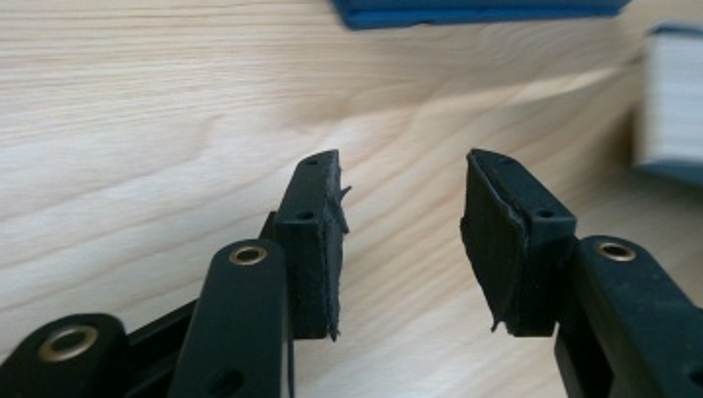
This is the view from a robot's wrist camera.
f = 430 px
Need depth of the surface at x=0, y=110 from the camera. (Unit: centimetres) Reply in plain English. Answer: The estimated depth of the surface at x=0, y=110 from the camera is 11.7 cm.
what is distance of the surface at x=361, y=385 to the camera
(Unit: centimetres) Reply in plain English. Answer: From where the picture was taken, the surface at x=361, y=385 is about 12.4 cm away.
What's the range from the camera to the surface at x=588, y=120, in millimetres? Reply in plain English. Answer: The distance between the lens and the surface at x=588, y=120 is 234 mm.
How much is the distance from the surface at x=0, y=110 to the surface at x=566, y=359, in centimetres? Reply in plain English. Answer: Taking depth into account, the surface at x=0, y=110 and the surface at x=566, y=359 are 14.8 cm apart.
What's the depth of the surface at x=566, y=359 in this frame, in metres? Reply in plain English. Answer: Along the camera's viewing axis, the surface at x=566, y=359 is 0.073 m out.
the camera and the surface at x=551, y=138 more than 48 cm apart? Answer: no
